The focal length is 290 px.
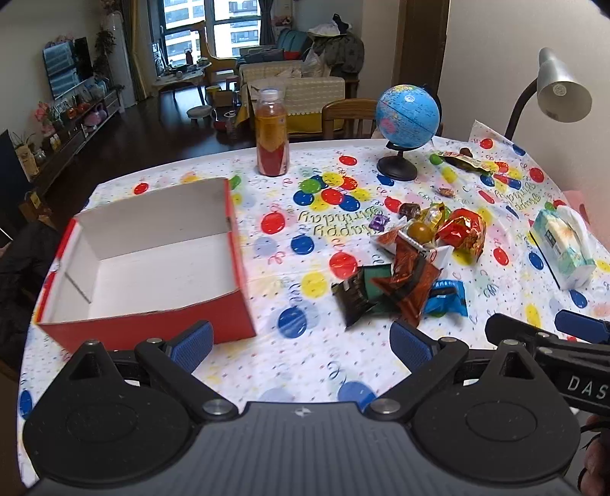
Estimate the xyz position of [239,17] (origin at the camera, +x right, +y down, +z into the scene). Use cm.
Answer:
(-102.1, -384.5, 336.2)

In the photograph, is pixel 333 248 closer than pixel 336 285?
No

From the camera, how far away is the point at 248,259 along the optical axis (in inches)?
17.22

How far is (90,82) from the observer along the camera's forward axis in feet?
8.61

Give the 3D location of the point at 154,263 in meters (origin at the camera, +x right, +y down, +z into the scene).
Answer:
(-0.245, 0.015, 0.431)

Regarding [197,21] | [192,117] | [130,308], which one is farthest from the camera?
[197,21]

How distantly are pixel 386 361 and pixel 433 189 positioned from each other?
417mm

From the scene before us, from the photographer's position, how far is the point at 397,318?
367mm

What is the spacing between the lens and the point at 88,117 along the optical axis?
2.49 m

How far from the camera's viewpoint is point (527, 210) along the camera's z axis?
52.8 cm

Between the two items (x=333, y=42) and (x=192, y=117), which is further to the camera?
(x=192, y=117)

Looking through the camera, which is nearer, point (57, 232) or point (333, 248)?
point (333, 248)

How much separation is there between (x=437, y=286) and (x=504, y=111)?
34.64 inches

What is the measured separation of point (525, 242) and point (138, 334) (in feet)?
2.25

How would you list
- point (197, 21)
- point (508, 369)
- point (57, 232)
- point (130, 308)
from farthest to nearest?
1. point (197, 21)
2. point (57, 232)
3. point (130, 308)
4. point (508, 369)

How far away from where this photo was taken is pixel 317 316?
0.37m

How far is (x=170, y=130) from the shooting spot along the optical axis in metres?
2.63

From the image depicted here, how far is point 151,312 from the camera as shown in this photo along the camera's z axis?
0.25 metres

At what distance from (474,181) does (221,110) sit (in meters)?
2.74

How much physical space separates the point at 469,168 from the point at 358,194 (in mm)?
354

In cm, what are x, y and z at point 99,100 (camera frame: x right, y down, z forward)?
(-269.2, -203.4, 265.9)

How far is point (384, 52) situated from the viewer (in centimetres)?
175.1

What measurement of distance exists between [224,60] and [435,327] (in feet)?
15.36
